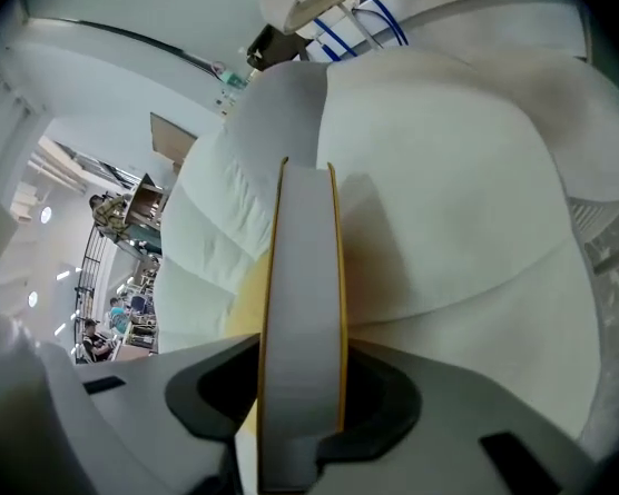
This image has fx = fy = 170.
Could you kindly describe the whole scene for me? A wide-angle view shows a gripper holding a thick book with yellow-orange edges and white pages. Behind it is a puffy white seat or cushion that fills much of the view. On the left, a bright room with people, furniture and ceiling lights can be seen.
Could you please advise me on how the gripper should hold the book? Grip it firmly across both covers so it stays closed and the pages don't bend.
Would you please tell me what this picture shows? A gripper is holding a thick book with yellow-orange covers in front of a large, soft white piece of furniture.
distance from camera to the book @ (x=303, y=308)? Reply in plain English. The distance between the lens and the book @ (x=303, y=308) is 75 mm.
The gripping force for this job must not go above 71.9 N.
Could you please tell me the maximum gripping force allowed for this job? 71.9 N
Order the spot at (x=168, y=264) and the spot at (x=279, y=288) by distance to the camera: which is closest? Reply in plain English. Between the spot at (x=168, y=264) and the spot at (x=279, y=288), the one closer to the camera is the spot at (x=279, y=288).
